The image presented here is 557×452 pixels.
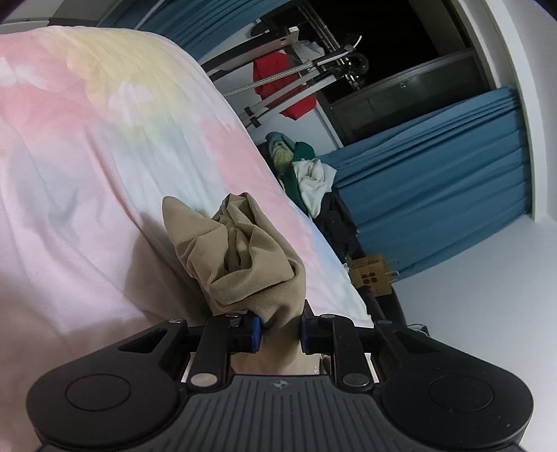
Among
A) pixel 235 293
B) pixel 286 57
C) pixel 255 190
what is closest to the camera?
pixel 235 293

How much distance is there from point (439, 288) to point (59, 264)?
2316mm

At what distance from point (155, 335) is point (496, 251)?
8.327 ft

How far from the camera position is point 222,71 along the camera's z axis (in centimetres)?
100.2

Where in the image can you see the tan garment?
(244, 250)

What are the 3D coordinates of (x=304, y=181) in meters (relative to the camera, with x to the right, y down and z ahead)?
(0.111, -0.304, 1.254)

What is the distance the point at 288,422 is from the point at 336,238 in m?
1.392

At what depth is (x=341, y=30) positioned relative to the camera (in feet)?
4.598

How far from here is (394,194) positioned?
1771 mm

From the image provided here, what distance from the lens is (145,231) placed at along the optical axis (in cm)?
19.8

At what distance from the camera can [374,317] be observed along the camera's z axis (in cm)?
137.4

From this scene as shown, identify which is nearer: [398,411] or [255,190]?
[398,411]

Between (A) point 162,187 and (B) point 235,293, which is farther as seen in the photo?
(A) point 162,187

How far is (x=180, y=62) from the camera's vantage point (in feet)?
1.196

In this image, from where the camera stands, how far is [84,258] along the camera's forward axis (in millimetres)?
140

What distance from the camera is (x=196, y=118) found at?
365 millimetres

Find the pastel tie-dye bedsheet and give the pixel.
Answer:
(87, 156)

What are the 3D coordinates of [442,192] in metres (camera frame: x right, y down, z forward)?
(1.229, -0.388, 1.693)

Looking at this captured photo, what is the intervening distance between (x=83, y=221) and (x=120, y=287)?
5.7 centimetres
